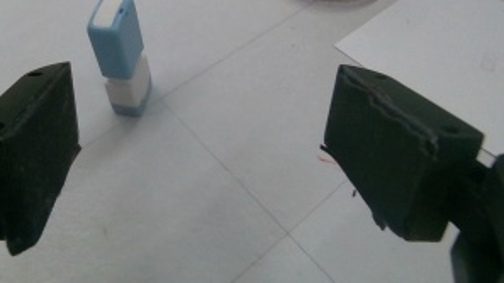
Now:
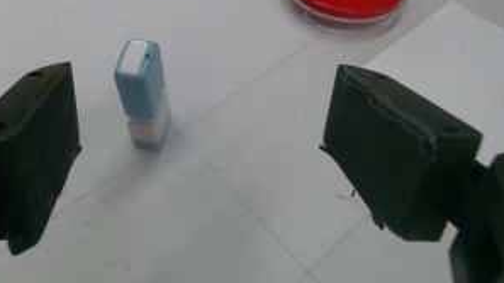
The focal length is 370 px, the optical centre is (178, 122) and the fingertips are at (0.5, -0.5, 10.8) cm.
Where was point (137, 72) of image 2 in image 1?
[110, 26]
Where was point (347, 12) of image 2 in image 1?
out of view
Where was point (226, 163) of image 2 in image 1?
[207, 129]
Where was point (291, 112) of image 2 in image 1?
[274, 79]
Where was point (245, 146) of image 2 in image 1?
[227, 112]
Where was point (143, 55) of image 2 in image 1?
[116, 9]
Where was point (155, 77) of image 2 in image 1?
[130, 34]
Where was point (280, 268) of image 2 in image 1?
[259, 229]
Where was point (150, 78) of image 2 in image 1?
[124, 34]
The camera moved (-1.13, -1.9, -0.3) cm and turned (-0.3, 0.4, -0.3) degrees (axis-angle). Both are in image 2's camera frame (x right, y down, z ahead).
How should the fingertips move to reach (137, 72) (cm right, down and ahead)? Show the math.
Match in image 1: (110, 26)
Lens distortion: small
With the camera's turn undone = (110, 26) rotated by (0.3, -0.4, 0.3) degrees = (108, 23)
Disparity in y = 23 - 72 = -49 px
Pixels from centre = 23 - 122 = -99 px
Depth = (focal length * move down - pixels from centre * move ahead) / disparity = (370 * (-1.9) - (-99) * (-0.3)) / (-49) = (-703 - 29.7) / (-49) = -732.7 / (-49) = 15.0 cm
Right of the camera = (x - centre x) * depth / focal length = (137 - 178) * 15.0 / 370 = -1.7 cm
Down from the camera = (y - centre y) * depth / focal length = (72 - 122) * 15.0 / 370 = -2.0 cm
From the fingertips = (right, down, depth) - fingertips = (-1.7, -2.0, 15.0) - (0.5, -0.5, 10.8) = (-2.2, -1.5, 4.2) cm
Between the fingers? no
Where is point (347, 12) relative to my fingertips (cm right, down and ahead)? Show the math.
Match in image 1: out of view, so can't triangulate
Depth: about 22.3 cm
Right of the camera = (x - centre x) * depth / focal length = (347 - 178) * 22.3 / 370 = 10.2 cm
Down from the camera = (y - centre y) * depth / focal length = (12 - 122) * 22.3 / 370 = -6.6 cm
From the fingertips = (right, down, depth) - fingertips = (10.2, -6.6, 22.3) - (0.5, -0.5, 10.8) = (9.7, -6.1, 11.5) cm
Between the fingers? no
